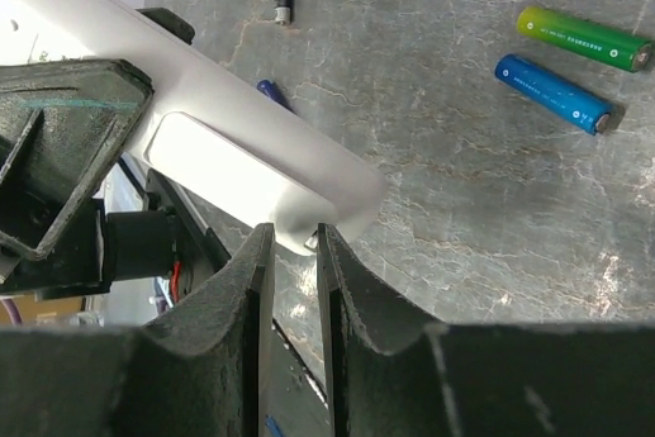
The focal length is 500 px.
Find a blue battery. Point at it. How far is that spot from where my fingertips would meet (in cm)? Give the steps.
Where the fingertips would meet: at (293, 233), depth ≈ 14.9 cm
Blue battery: at (544, 86), depth ≈ 16.7 cm
Ahead = object depth - fingertip depth = 16.7 - 14.9 = 1.8 cm
Right of the fingertips ≈ 8.5 cm
Down from the fingertips ≈ -4.8 cm
Total distance = sqrt(ahead^2 + right^2 + down^2) = sqrt(1.8^2 + 8.5^2 + (-4.8)^2) = 9.9 cm
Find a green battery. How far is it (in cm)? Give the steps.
Pixel: (616, 48)
Edges: (519, 20), (649, 58)
Span in the image = sqrt((649 - 519)^2 + (58 - 20)^2) = 135 px
Physical span ≈ 4.3 cm
Depth = focal length * physical span / span in the image = 500 * 4.3 / 135 = 15.9 cm
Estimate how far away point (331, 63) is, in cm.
28.2
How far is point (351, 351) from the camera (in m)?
0.066
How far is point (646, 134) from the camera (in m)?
0.150
